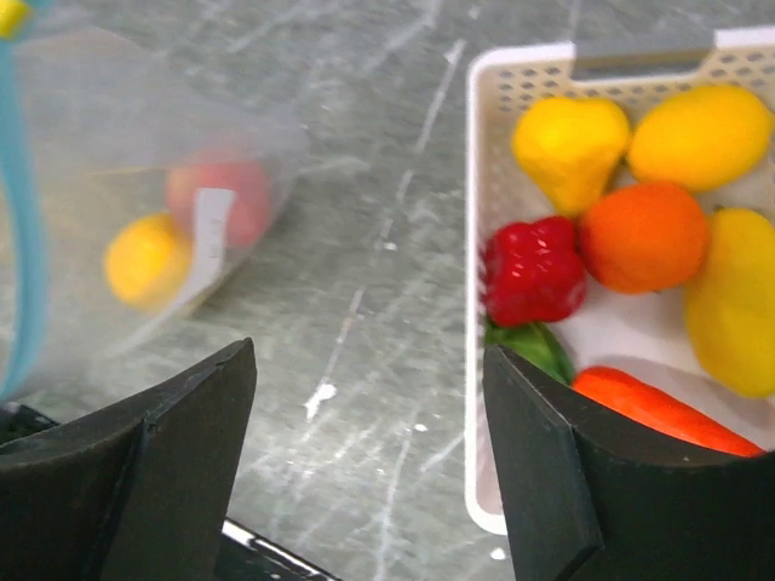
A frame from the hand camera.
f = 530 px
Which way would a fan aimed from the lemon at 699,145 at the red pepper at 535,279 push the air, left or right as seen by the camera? left
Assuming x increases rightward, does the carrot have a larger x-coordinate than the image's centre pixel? yes
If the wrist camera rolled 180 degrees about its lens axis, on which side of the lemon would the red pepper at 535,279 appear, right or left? right
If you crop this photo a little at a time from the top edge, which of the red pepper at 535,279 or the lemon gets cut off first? the lemon
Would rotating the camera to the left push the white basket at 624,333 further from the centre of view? yes
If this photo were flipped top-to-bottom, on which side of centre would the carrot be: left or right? right
